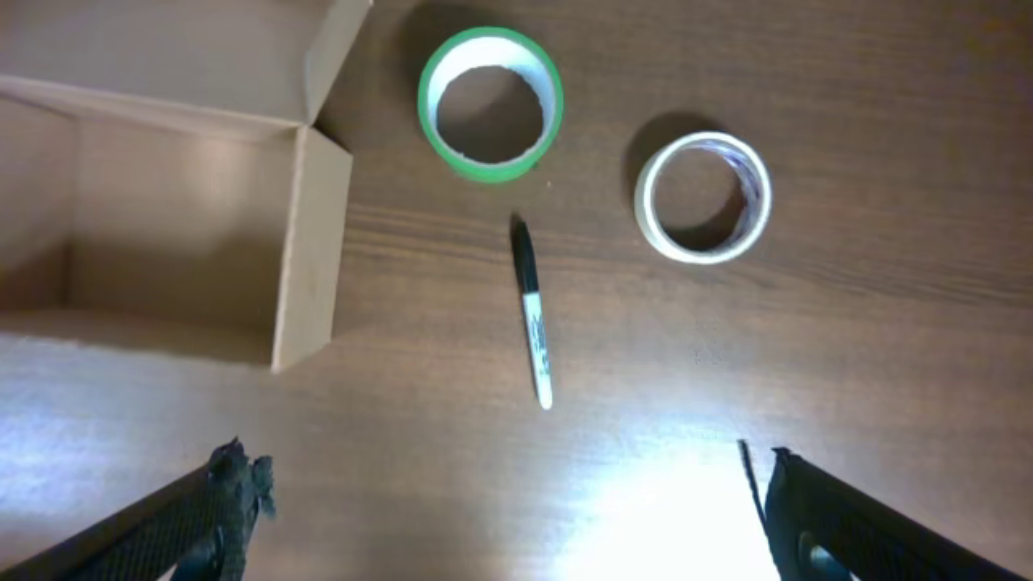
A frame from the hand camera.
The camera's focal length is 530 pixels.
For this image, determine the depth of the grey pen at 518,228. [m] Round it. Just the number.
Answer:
0.37
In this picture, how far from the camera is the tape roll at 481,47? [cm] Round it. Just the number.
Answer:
33
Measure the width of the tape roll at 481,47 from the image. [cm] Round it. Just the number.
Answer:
9
